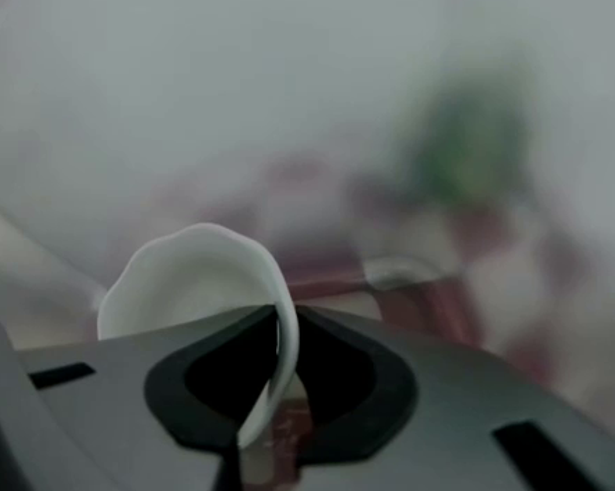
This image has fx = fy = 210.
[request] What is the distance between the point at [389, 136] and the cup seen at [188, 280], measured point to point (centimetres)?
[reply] The distance is about 19.6 centimeters.
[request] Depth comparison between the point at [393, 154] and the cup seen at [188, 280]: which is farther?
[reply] I think the point at [393, 154].
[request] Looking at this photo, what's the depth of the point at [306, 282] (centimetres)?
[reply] The camera is 20.6 centimeters from the point at [306, 282].
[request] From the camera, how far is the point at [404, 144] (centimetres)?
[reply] Estimated at 16.4 centimeters.
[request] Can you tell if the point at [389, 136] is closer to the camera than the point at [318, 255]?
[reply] Yes.
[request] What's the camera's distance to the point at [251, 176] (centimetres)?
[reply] It's roughly 17.3 centimeters from the lens.
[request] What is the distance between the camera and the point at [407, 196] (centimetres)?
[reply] The depth is 19.0 centimeters.
